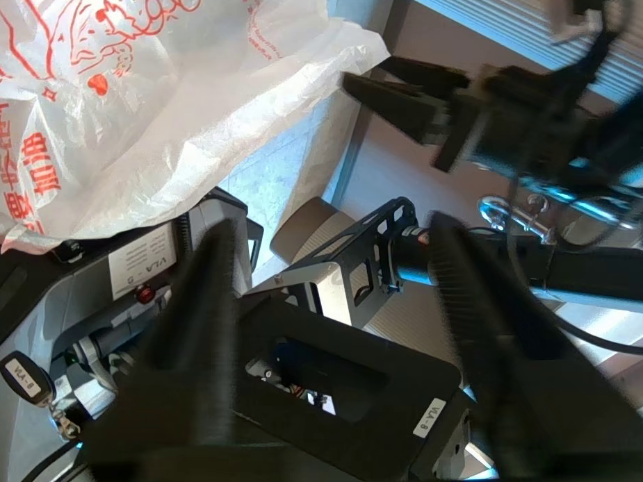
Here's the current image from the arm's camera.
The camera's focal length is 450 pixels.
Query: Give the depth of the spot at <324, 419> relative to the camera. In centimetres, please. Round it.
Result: The depth is 37 cm.
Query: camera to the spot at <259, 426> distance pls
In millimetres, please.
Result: It's 376 mm away.
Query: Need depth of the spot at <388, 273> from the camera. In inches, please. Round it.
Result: Estimated at 28 in.
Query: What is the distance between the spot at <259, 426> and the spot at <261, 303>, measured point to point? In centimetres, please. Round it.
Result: Looks like 17 cm.
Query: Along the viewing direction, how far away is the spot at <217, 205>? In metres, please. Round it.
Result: Its depth is about 0.63 m.
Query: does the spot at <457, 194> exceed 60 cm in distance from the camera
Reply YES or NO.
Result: YES
